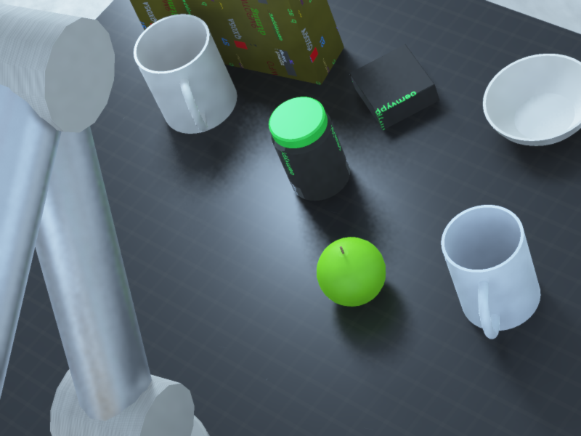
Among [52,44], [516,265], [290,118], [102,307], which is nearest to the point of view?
[52,44]

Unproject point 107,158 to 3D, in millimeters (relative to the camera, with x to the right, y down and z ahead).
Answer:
(-215, -70, 1957)

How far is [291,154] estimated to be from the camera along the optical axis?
5.780 feet

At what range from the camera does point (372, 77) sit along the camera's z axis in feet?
6.16

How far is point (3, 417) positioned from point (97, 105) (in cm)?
52.8

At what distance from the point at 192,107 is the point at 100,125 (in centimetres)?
17.9

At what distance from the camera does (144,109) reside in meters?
1.99

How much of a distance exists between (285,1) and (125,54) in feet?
1.00

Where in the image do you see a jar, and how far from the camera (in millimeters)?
(309, 149), 1757 millimeters

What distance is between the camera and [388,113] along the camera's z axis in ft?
6.07

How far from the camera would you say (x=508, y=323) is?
1.65m

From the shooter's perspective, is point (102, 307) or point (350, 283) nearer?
point (102, 307)

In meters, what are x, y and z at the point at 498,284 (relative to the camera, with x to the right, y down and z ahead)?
(0.200, 0.064, 1.599)

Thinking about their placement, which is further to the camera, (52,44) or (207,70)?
(207,70)

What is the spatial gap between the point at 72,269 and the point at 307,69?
0.57 metres

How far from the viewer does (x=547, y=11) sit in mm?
2366

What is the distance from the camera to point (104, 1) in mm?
3421

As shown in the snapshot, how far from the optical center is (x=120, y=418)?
153.0 centimetres
